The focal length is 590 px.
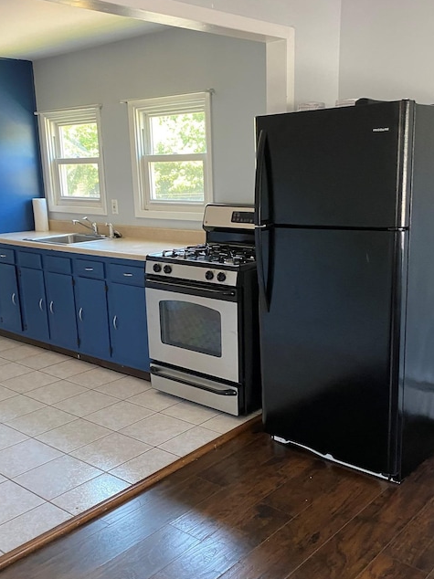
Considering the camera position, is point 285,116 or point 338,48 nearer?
point 285,116

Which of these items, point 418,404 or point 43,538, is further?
point 418,404

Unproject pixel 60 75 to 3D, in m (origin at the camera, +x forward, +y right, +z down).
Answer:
(5.06, -1.31, -1.80)

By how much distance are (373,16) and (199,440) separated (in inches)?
96.2

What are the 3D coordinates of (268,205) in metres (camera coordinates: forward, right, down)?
(2.77, 0.24, -0.39)

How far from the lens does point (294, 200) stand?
2.68 m

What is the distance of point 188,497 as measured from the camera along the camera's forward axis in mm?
2541

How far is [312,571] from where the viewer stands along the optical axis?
2.05m

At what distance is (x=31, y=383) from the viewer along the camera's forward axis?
13.3 ft

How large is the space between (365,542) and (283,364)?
936mm

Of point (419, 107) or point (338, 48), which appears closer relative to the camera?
point (419, 107)

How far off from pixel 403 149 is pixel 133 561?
1888mm

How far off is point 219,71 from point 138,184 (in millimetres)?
1119

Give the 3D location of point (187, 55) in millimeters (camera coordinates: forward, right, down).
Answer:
(4086, -198, -1587)

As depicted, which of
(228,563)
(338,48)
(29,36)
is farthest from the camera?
(29,36)

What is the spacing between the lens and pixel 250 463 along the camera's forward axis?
2.83 metres

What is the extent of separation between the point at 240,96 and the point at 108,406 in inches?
84.5

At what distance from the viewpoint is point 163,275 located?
350 centimetres

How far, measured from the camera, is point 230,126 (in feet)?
12.9

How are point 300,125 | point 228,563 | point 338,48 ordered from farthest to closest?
point 338,48, point 300,125, point 228,563

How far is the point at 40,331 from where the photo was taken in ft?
15.6

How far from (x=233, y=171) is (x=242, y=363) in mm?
1426

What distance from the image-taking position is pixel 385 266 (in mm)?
2438
